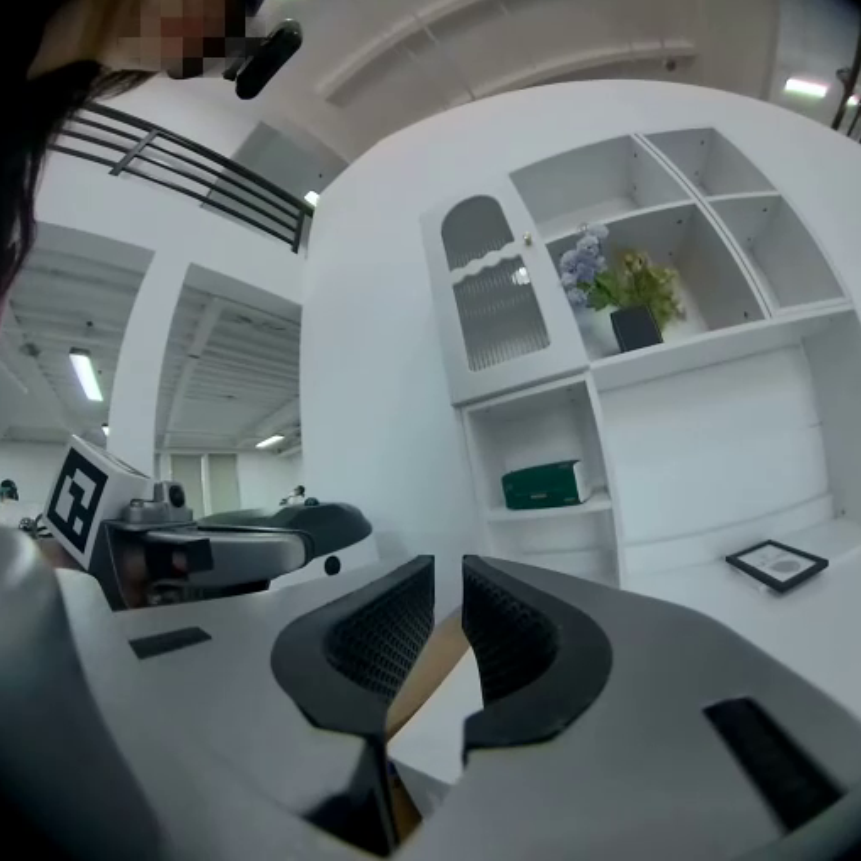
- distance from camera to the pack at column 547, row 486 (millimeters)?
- 468 millimeters.
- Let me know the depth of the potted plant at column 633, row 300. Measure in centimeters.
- 45.5 centimeters.
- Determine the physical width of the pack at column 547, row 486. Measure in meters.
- 0.084 meters.
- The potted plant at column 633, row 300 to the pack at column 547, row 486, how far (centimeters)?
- 44.5 centimeters.
